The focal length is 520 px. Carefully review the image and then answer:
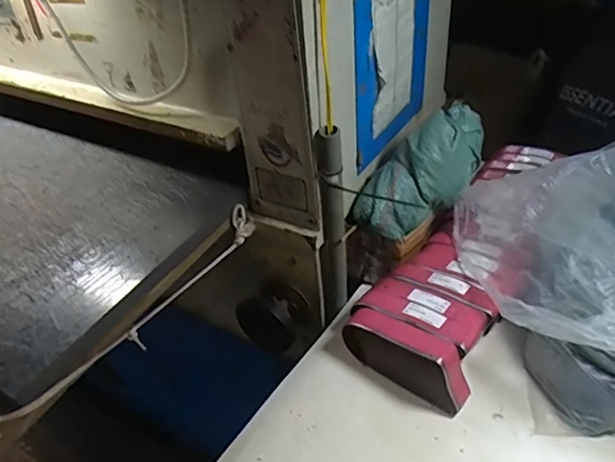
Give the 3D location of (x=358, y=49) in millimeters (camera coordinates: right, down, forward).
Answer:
(61, -218, 630)

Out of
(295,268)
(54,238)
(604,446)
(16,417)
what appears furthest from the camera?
(295,268)

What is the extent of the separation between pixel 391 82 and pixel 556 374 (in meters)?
0.430

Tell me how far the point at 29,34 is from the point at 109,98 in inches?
8.25

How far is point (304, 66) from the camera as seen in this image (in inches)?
21.55

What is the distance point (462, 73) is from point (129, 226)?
193.0cm

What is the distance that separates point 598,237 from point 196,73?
20.51 inches

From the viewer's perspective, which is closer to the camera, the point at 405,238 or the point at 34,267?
the point at 34,267

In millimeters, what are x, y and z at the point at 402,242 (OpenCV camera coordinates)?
(130, 16, 719)

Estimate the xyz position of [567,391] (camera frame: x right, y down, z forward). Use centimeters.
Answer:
(29.2, 18.0, 58.9)

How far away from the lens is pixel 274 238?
0.754m

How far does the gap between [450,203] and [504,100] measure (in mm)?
1725

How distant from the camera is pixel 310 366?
26.77 inches

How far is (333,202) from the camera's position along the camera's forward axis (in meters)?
0.652

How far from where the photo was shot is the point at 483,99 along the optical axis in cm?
226.6

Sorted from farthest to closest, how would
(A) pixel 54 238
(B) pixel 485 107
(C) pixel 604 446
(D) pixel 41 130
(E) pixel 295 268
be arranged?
(B) pixel 485 107 > (D) pixel 41 130 > (E) pixel 295 268 > (A) pixel 54 238 > (C) pixel 604 446

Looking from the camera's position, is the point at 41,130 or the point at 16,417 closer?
the point at 16,417

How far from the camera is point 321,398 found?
2.091 feet

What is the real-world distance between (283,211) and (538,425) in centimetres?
39.6

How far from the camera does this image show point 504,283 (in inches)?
25.80

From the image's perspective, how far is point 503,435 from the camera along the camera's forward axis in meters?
0.592

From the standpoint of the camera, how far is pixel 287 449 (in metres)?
0.593

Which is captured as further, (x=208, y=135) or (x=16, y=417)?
(x=208, y=135)
